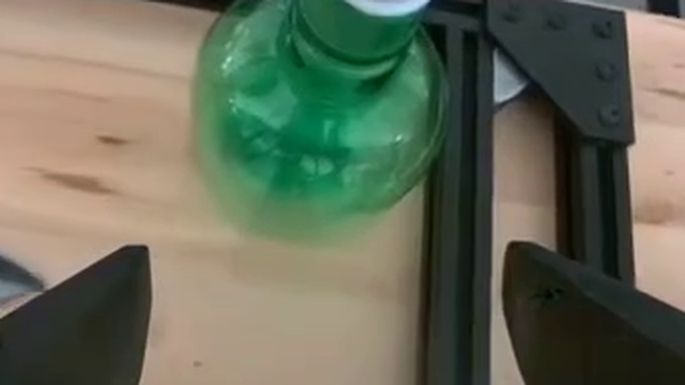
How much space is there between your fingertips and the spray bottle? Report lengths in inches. 3.6
